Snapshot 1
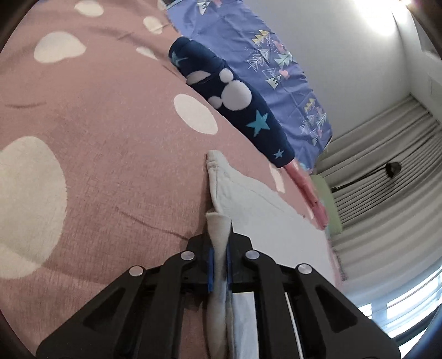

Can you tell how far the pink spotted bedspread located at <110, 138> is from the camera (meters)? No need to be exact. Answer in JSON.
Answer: {"estimate_m": 0.09}
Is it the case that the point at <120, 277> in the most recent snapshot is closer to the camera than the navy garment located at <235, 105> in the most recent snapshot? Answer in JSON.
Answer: {"estimate": true}
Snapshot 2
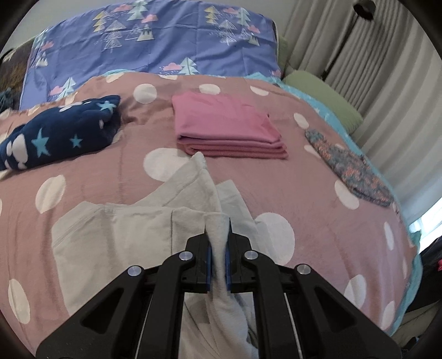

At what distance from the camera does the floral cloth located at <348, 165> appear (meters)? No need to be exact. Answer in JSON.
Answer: {"estimate_m": 0.34}
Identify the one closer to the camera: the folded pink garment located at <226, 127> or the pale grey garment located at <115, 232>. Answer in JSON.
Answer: {"estimate": "pale grey garment"}
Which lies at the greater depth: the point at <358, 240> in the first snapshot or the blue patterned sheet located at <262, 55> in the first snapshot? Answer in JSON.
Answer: {"estimate": "point at <358, 240> in the first snapshot"}
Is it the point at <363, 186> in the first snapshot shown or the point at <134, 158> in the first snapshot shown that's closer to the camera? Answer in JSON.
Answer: {"estimate": "point at <134, 158> in the first snapshot shown"}
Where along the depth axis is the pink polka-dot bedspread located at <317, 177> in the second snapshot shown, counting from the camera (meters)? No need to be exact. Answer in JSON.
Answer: {"estimate_m": 0.29}
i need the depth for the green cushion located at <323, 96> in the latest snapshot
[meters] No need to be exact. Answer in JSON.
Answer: {"estimate_m": 0.72}
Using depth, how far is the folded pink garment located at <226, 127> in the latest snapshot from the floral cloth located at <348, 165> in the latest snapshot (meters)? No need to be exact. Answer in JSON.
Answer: {"estimate_m": 0.33}
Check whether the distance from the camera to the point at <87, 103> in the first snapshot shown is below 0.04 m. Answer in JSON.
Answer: {"estimate": false}
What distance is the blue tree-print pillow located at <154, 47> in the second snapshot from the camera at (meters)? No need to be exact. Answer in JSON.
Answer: {"estimate_m": 0.58}
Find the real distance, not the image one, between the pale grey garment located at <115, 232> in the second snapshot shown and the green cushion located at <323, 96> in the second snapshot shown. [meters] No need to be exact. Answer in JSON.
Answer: {"estimate_m": 1.02}
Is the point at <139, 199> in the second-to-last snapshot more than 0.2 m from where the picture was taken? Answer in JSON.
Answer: {"estimate": false}
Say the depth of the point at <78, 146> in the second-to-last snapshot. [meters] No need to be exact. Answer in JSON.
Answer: {"estimate_m": 0.07}
